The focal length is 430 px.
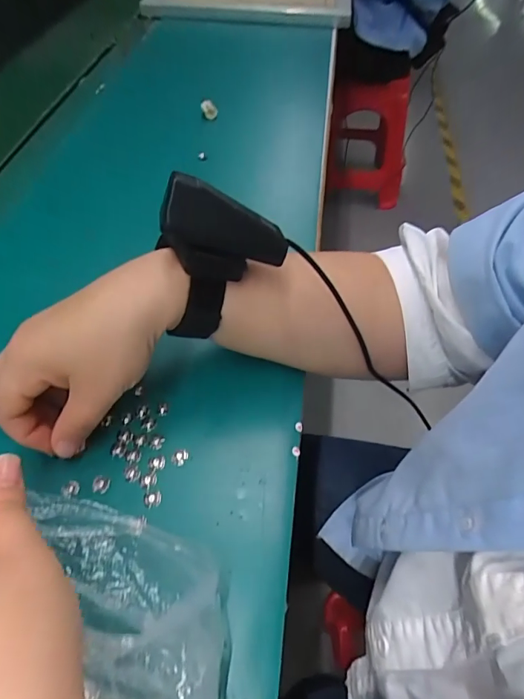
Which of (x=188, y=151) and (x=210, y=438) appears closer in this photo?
(x=210, y=438)

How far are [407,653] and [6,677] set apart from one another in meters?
0.226

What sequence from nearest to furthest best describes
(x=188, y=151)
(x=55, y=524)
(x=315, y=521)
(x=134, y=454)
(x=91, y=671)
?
1. (x=91, y=671)
2. (x=55, y=524)
3. (x=134, y=454)
4. (x=315, y=521)
5. (x=188, y=151)

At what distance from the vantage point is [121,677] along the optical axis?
0.203 m

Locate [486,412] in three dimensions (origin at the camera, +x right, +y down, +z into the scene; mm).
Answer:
(117, 33, 227)

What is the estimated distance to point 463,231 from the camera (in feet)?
0.990

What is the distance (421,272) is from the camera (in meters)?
0.295

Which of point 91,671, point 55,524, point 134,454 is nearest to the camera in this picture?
point 91,671

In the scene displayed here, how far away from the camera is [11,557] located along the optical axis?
0.509ft

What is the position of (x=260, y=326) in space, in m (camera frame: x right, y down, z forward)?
(-0.001, -0.015, 0.271)

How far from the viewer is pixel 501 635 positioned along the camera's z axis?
0.182 meters

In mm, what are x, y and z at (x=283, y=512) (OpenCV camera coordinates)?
(13, 98, 261)

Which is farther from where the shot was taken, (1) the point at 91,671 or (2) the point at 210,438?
(2) the point at 210,438

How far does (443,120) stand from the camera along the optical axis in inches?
79.76

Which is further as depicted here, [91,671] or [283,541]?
[283,541]

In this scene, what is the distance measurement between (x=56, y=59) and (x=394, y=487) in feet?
3.479

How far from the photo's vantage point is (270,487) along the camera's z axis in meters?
0.270

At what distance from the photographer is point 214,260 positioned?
0.766 feet

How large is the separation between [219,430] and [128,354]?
8.4cm

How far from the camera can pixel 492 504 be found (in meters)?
0.209

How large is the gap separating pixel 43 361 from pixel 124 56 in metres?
0.749

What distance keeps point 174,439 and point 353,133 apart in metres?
1.745

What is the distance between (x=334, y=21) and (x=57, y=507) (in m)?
0.826
